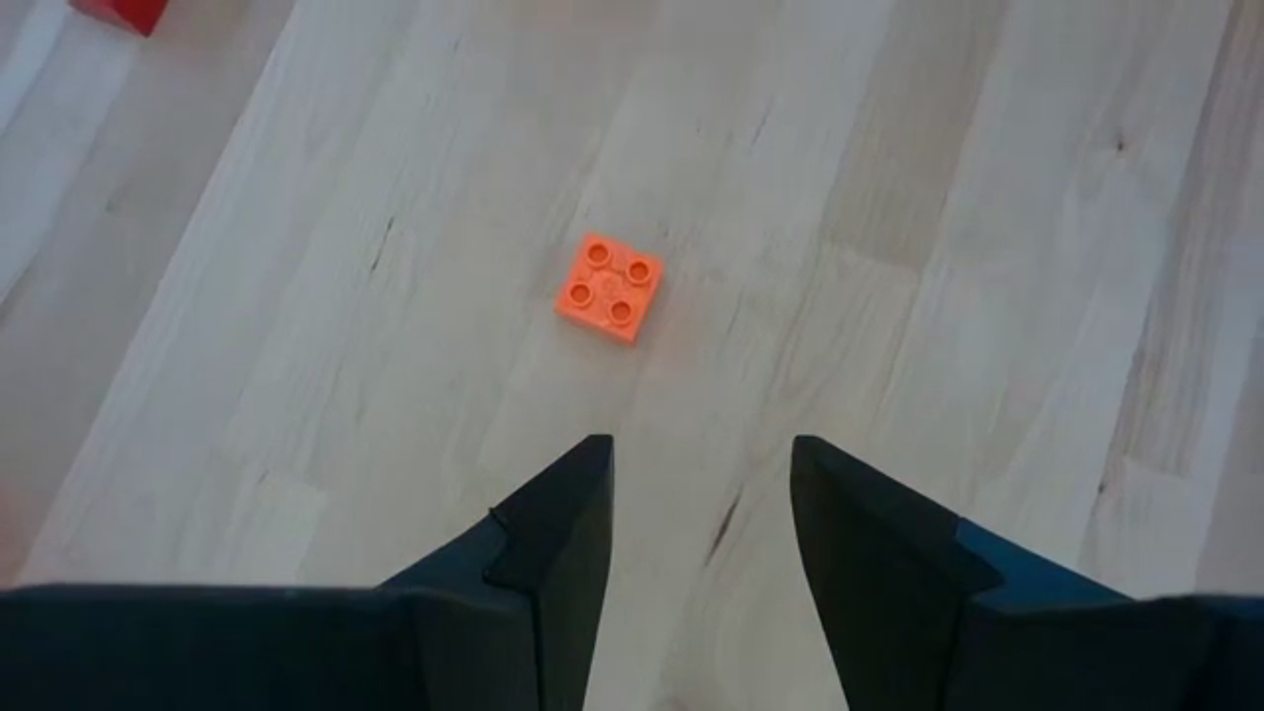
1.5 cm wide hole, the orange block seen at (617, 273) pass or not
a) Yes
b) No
b
